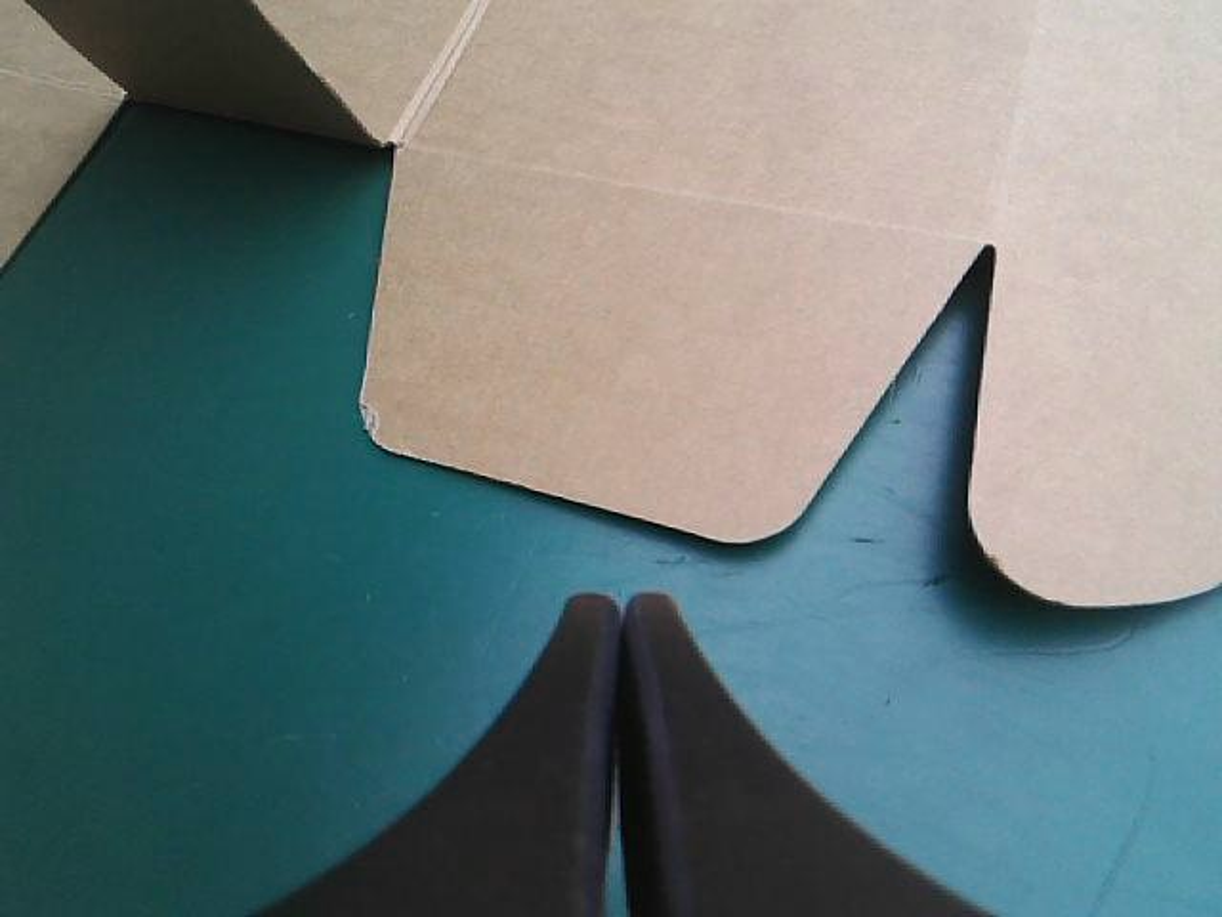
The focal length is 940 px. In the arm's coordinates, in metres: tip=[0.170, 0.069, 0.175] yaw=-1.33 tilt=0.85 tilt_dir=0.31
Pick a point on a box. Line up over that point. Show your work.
Box: at (650, 325)
Where the gripper would land: (642, 768)
Error right in the picture ≈ 0.002 m
Error up in the picture ≈ 0.116 m
Picture right, in the arm's axes = (cos(yaw), sin(yaw)) = (cos(-1.33), sin(-1.33)) = (0.238, -0.971)
Picture up, in the arm's axes = (-sin(yaw), cos(yaw)) = (0.971, 0.238)
Move = error right · picture right + error up · picture up = 0.002 · (0.238, -0.971) + 0.116 · (0.971, 0.238) = (0.113, 0.026) m
Goal = tip + move = (0.170, 0.069) + (0.113, 0.026) = (0.283, 0.095) m
Length of the move = √(0.113² + 0.026²) = 0.116 m
Lined up to begin with (within 0.02 m)? 0.116 ≥ 0.02, so no
